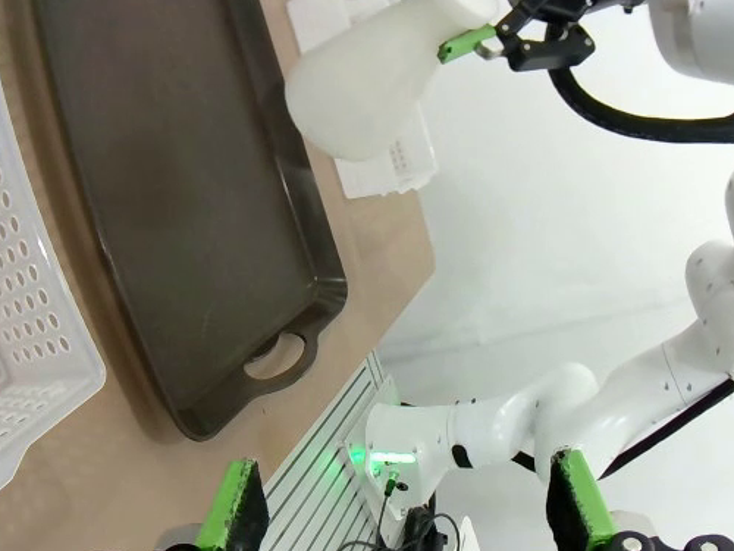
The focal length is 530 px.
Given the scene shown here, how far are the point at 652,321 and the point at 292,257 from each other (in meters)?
1.069

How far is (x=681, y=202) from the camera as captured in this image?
1093mm

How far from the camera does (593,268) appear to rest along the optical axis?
1.229 m

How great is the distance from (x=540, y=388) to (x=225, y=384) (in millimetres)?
630

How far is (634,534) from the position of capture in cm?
8.9

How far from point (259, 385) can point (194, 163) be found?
18.6 centimetres

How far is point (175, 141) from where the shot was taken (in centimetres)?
39.7

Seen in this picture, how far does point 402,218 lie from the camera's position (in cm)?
85.3

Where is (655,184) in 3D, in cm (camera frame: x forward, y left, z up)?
(110.3, -66.6, 22.0)

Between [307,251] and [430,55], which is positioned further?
[307,251]

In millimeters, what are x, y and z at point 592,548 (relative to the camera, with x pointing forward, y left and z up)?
(91, -45, -55)

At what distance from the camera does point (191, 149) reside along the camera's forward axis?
414mm

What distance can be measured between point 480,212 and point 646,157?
425 millimetres

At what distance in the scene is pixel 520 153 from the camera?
119.1 cm

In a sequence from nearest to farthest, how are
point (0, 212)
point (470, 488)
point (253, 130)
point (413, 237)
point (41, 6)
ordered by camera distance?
1. point (0, 212)
2. point (41, 6)
3. point (253, 130)
4. point (413, 237)
5. point (470, 488)

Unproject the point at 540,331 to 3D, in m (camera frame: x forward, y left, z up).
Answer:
(1.337, -0.454, -0.143)

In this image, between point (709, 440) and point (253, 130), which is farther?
point (709, 440)

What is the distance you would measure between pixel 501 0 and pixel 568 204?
3.134 ft

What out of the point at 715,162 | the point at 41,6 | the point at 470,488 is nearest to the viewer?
the point at 41,6

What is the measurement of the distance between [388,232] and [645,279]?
77.5 cm

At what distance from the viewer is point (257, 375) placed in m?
0.436

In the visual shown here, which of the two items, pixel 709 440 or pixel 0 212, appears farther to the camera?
pixel 709 440

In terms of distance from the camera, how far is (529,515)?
1.428m
